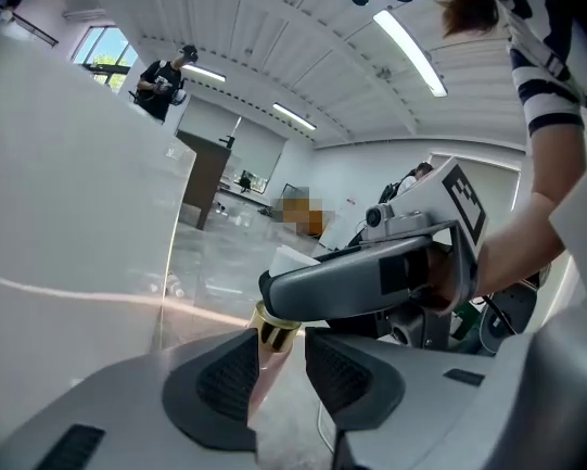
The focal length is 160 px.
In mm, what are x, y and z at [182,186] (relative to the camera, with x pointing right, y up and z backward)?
(-298, 139, -386)

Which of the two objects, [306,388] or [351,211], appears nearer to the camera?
[306,388]

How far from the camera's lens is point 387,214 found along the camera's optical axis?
139 millimetres

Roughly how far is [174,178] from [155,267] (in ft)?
0.716

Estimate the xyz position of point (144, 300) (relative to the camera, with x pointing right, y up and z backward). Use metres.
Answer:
(-0.326, -0.137, -0.262)

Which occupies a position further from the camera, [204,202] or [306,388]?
[204,202]

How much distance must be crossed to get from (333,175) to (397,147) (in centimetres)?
165.6

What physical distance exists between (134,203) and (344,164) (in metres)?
4.322

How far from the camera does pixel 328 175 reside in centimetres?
424.6

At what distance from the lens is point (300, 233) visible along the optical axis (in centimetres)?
336.5

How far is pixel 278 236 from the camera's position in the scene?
7.735 feet

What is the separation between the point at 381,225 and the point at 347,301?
0.093 metres

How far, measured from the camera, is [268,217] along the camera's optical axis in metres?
3.591

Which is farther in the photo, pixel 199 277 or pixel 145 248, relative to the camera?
pixel 199 277

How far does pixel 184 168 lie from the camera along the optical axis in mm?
346

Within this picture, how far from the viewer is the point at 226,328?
53.7 centimetres

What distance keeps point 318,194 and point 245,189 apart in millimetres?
2187

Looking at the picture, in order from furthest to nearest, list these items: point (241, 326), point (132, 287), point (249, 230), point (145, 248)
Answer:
point (249, 230) > point (241, 326) > point (145, 248) > point (132, 287)

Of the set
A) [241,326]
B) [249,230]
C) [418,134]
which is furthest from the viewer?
[418,134]

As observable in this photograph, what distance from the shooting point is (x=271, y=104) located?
3689mm

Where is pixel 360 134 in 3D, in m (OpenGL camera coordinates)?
(1.603, 2.416, -3.496)

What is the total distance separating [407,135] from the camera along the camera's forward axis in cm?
249.7

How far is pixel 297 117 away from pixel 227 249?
3.533 metres
